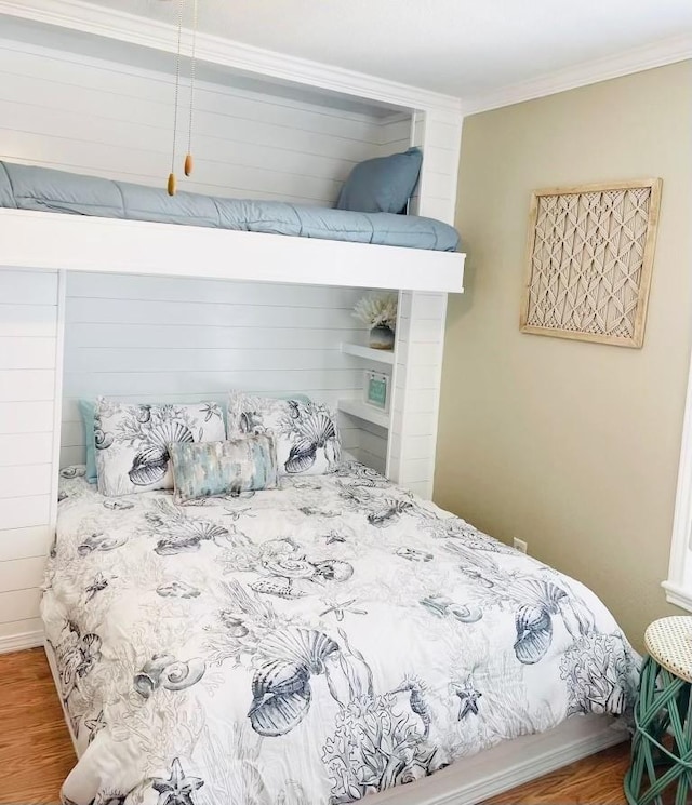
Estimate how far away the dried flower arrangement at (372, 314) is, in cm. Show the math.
Opposite edges: (352, 312), (397, 312)
Real size ≈ 22.2 cm
Size in the image = 397 − 352 = 45 px
Focal length ≈ 770 px
Distance from the camera = focal length × real size / size in the image = 770 × 22.2 / 45 = 379.9 cm
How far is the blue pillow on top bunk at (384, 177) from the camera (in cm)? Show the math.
Opposite edges: (335, 207), (421, 152)
Real size ≈ 46.2 cm
Size in the image = √((421 − 335)² + (207 − 152)²) = 102 px
Distance from the camera = focal length × real size / size in the image = 770 × 46.2 / 102 = 348.8 cm
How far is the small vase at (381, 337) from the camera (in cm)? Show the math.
Opposite edges: (368, 337), (394, 337)
Real size ≈ 13.1 cm
Size in the image = 394 − 368 = 26 px
Distance from the camera = focal length × real size / size in the image = 770 × 13.1 / 26 = 388.0 cm
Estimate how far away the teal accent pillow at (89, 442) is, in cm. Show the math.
Opposite edges: (87, 400), (88, 482)
Real size ≈ 35.3 cm
Size in the image = √((88 − 87)² + (482 − 400)²) = 82 px
Distance from the camera = focal length × real size / size in the image = 770 × 35.3 / 82 = 331.5 cm
